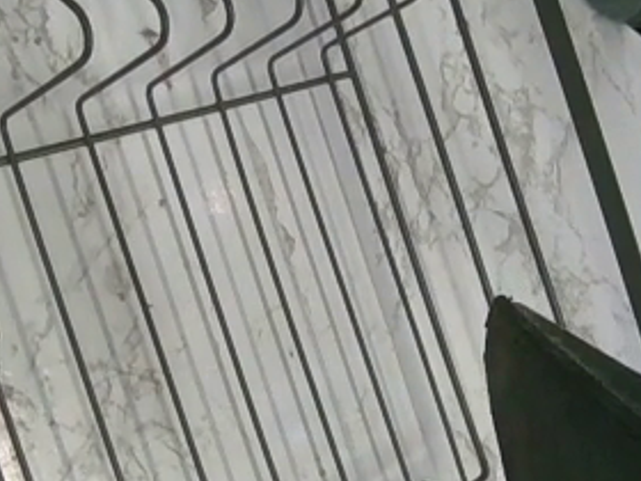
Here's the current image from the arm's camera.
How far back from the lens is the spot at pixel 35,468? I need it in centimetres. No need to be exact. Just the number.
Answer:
31
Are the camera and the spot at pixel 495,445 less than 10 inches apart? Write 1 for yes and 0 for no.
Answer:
0
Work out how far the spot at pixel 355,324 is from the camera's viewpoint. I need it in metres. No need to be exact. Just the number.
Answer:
0.41
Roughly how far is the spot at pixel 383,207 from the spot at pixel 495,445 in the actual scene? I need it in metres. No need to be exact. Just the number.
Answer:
0.13
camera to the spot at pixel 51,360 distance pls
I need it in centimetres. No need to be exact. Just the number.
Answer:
32
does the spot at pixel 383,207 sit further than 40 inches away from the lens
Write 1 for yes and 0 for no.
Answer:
0
